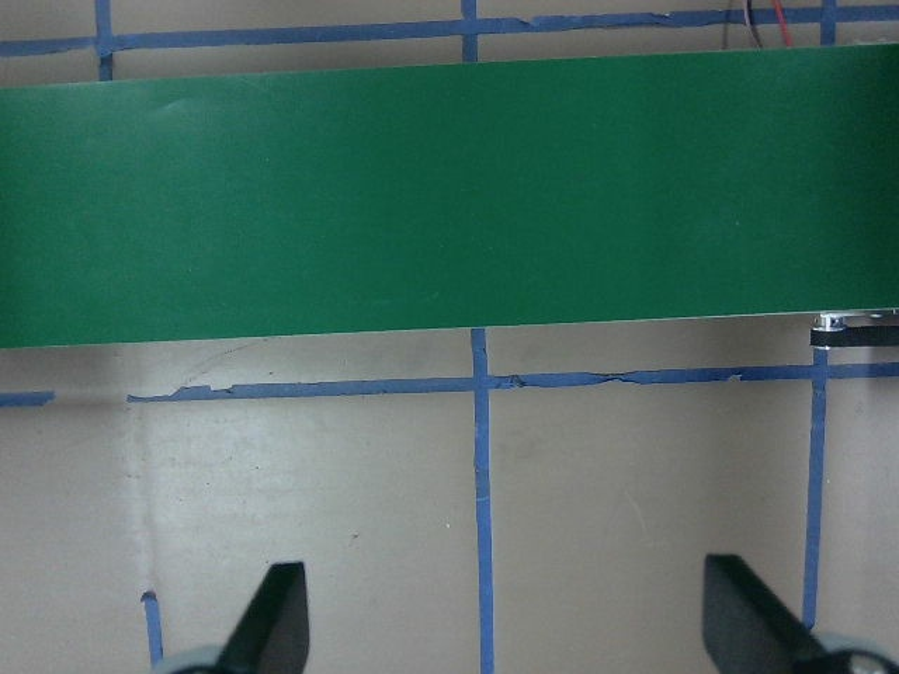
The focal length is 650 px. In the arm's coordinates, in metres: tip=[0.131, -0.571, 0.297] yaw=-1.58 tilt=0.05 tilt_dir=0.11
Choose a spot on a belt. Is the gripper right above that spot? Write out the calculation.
Belt: pixel (450, 197)
Going straight down, the gripper lands at: (473, 394)
Error right in the picture ≈ -0.013 m
Error up in the picture ≈ 0.126 m
Picture right, in the arm's axes = (cos(yaw), sin(yaw)) = (cos(-1.58), sin(-1.58)) = (-0.009, -1.000)
Picture up, in the arm's axes = (-sin(yaw), cos(yaw)) = (1.000, -0.009)
Move = error right * picture right + error up * picture up = -0.013 * (-0.009, -1.000) + 0.126 * (1.000, -0.009) = (0.126, 0.012) m
Goal = tip + move = (0.131, -0.571) + (0.126, 0.012) = (0.257, -0.559) m
Length of the move = sqrt(0.126^2 + 0.012^2) = 0.127 m
Lined up (within 0.02 m)? 0.127 >= 0.02, so no
